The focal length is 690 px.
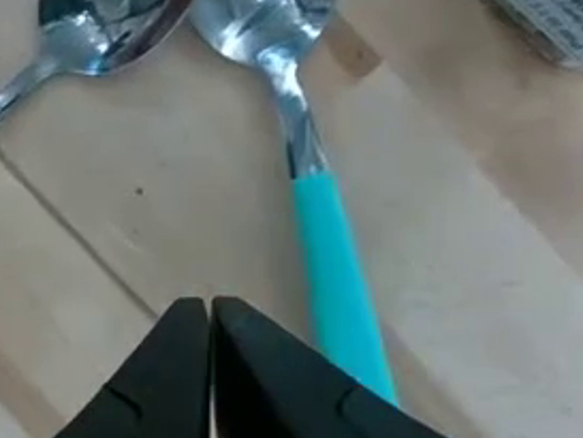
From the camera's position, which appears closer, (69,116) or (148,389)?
(148,389)

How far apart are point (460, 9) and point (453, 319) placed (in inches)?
3.08

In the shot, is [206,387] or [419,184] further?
[419,184]

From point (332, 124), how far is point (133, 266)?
0.06 metres

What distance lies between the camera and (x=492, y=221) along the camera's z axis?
0.623 ft

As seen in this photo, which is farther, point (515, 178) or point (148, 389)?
point (515, 178)

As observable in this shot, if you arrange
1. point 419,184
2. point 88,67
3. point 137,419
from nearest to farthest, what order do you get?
point 137,419 < point 88,67 < point 419,184

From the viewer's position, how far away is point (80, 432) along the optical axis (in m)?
0.06

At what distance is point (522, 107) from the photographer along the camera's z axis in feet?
0.62

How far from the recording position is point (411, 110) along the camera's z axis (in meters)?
0.18

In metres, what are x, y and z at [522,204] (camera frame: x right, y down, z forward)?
(0.057, -0.004, 0.191)

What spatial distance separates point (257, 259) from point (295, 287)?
0.01 metres

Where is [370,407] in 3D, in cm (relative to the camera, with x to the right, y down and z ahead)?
(0.8, 1.9, 7.5)

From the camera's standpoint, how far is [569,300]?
195mm

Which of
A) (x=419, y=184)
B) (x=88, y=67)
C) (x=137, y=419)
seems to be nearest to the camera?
(x=137, y=419)

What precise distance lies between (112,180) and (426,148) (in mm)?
80

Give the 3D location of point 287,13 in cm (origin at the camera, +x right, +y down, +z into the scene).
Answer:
(-0.2, -4.9, 16.9)

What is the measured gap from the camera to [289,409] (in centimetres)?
7.3

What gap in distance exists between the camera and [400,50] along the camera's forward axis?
183mm

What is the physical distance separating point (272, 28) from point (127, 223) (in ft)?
0.20

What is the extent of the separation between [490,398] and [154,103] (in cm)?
11.5

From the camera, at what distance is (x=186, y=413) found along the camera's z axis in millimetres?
69

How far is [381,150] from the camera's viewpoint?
184mm
